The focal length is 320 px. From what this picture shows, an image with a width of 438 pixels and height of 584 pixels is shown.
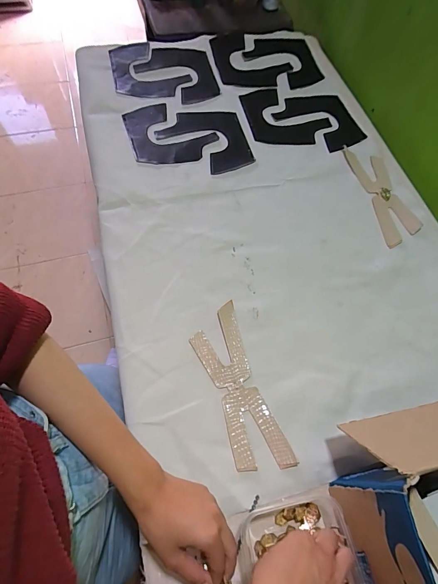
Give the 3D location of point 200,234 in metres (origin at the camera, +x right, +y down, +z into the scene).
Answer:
(-0.033, -0.103, 0.563)

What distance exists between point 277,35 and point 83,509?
99.3 centimetres

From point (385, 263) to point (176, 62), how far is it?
65.7cm

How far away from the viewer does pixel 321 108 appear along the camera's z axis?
0.70 meters

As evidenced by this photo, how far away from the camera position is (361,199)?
602 millimetres

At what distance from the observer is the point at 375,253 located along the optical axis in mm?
554

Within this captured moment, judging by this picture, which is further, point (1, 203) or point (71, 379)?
point (1, 203)

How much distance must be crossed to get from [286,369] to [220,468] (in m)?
0.16

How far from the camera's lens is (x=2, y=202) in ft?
4.66

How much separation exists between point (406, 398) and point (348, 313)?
0.14 metres

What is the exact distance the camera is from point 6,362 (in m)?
0.27

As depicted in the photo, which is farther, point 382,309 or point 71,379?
point 382,309

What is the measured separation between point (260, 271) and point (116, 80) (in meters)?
0.56

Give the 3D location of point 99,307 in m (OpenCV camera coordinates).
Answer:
(-0.478, 0.064, 1.271)

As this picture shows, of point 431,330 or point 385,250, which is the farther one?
point 385,250

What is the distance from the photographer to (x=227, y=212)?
22.98 inches

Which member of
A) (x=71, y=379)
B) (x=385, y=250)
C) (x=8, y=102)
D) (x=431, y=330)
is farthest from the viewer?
(x=8, y=102)

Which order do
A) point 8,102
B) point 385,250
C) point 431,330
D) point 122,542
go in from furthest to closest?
1. point 8,102
2. point 385,250
3. point 431,330
4. point 122,542

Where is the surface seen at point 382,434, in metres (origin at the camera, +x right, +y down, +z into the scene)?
(0.196, 0.171, 0.378)

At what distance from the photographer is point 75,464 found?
31.2 centimetres

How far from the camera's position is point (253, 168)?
63.2 centimetres

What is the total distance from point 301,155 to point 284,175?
7.9 centimetres

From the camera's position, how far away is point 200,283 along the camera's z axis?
0.52 metres
